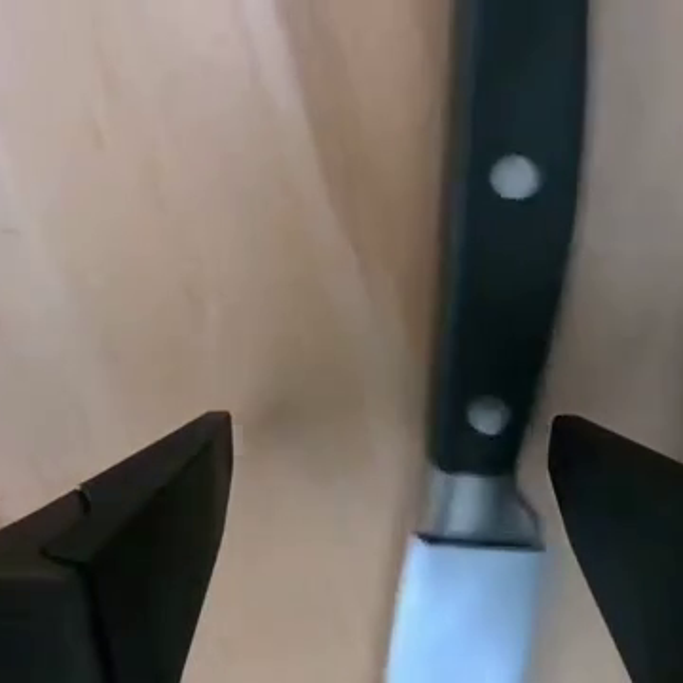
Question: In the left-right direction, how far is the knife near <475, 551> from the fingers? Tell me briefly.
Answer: Roughly 1.4 cm right for the knife near <475, 551>.

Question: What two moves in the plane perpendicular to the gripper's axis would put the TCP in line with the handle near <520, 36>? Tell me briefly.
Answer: 1.6 cm right and 6.7 cm up, then it's aligned.

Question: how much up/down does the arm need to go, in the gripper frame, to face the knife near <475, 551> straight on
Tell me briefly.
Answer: 1.5 cm down in the wrist view.

